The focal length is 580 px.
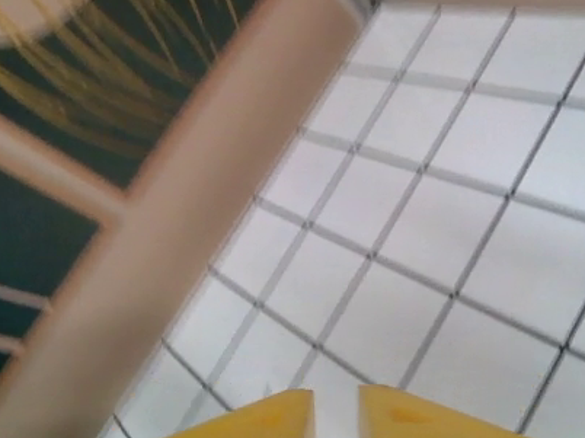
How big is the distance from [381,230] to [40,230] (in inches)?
14.50

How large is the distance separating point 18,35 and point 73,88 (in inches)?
2.81

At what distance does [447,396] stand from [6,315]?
47.4cm

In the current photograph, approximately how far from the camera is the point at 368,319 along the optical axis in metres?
0.524

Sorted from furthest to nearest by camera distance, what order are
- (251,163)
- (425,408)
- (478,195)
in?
1. (251,163)
2. (478,195)
3. (425,408)

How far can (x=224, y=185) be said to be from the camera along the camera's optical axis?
0.751 m

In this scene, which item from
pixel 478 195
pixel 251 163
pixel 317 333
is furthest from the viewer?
pixel 251 163

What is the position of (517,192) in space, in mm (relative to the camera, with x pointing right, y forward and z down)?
(195, 487, -23)

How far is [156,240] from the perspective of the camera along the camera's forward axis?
2.352 ft

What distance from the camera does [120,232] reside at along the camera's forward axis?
0.689 m

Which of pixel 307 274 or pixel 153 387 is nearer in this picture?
pixel 307 274

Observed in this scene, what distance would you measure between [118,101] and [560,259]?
1.577 ft

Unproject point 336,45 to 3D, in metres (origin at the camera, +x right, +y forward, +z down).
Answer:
(0.062, 0.793, -0.241)

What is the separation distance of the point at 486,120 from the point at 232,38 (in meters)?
0.330

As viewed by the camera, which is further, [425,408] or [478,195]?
[478,195]

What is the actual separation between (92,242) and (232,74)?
261mm

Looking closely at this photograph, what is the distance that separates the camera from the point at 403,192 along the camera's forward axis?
567 mm

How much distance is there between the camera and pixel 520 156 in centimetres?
50.2

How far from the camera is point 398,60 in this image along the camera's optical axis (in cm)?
66.4

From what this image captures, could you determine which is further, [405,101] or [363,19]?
[363,19]

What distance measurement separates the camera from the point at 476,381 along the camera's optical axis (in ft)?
1.426

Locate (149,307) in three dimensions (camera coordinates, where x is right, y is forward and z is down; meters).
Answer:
(-0.179, 0.735, 0.111)

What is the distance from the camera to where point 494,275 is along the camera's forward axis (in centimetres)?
46.6
